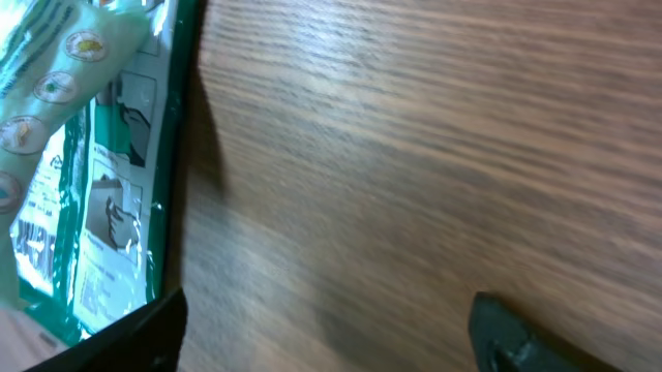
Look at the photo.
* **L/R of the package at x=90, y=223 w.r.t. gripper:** left
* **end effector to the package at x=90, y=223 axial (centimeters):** 7.6
